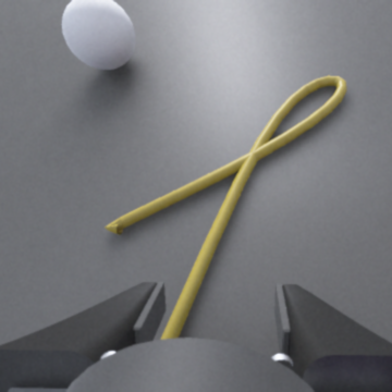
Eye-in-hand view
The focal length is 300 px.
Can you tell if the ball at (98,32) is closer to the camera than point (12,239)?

No.

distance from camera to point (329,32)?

Around 23.3 cm.

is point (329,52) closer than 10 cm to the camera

No.

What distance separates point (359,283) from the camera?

Around 11.9 cm.

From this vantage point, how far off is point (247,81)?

Around 22.3 cm.

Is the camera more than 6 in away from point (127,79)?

Yes.

